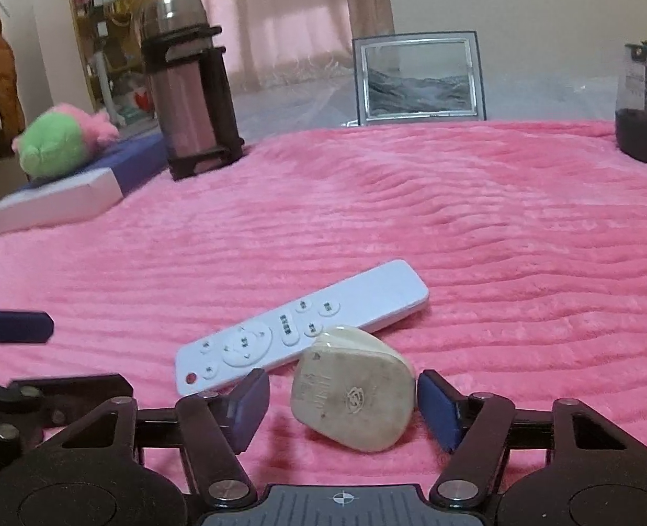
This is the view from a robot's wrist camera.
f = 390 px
Let me know the depth of the cream rounded block at x=353, y=395.
Answer:
0.148 m.
Depth-wise, the point at x=69, y=125 or the white remote at x=302, y=323: which comes first?
Answer:
The white remote at x=302, y=323.
Is the point at x=532, y=236 farther from the camera than the flat box at x=76, y=184, or is it the other way around?
Answer:
The flat box at x=76, y=184.
As seen in the photo, which lies farther from the camera: the plush toy at x=63, y=140 or the point at x=639, y=326?
Answer:
The plush toy at x=63, y=140.
